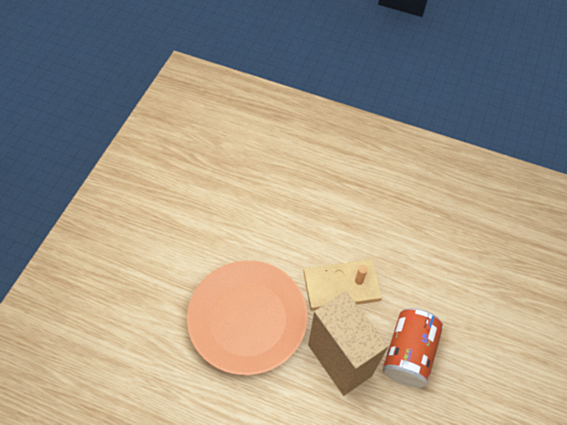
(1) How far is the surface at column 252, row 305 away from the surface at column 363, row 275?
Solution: about 7.9 inches
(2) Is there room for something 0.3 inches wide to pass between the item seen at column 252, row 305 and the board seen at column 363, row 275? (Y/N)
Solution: Y
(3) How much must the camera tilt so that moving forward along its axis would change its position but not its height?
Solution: about 60°
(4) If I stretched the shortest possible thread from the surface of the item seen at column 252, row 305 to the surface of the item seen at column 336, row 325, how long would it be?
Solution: about 0.4 inches
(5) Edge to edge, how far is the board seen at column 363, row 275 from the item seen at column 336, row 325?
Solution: about 1.4 inches
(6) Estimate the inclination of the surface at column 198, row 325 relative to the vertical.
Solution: about 61°
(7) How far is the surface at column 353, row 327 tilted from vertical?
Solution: about 90°
